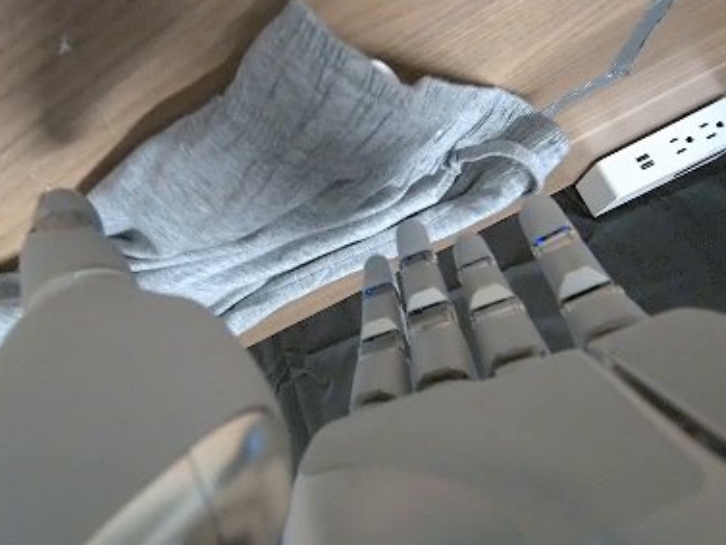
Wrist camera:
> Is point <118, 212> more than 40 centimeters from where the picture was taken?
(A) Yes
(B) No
B
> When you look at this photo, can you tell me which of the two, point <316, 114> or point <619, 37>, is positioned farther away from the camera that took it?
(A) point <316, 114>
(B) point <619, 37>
B
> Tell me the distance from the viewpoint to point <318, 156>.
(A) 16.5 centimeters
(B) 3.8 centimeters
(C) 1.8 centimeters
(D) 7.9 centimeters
A
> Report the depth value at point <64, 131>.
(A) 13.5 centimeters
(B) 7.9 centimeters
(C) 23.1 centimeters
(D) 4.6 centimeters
A
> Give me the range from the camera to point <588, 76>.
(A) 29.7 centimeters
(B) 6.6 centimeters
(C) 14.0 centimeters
A
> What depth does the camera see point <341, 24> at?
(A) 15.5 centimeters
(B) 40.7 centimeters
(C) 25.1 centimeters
A
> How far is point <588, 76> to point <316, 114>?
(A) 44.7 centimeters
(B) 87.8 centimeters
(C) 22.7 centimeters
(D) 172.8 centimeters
C
